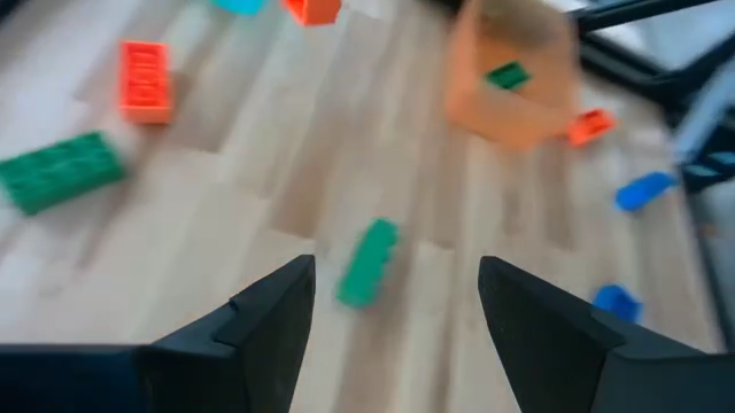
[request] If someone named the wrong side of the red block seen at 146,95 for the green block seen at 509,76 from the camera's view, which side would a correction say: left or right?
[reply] Right.
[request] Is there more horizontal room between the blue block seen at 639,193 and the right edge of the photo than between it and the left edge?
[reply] No.
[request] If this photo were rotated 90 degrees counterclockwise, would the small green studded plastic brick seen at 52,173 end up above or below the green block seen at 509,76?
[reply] Below.
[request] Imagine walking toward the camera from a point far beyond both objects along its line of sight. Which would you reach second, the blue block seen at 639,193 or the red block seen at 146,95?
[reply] The red block.
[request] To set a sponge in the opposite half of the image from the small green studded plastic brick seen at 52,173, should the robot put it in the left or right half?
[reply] Right.
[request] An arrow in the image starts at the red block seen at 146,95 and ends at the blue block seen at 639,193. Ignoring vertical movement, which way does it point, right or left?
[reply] Right.
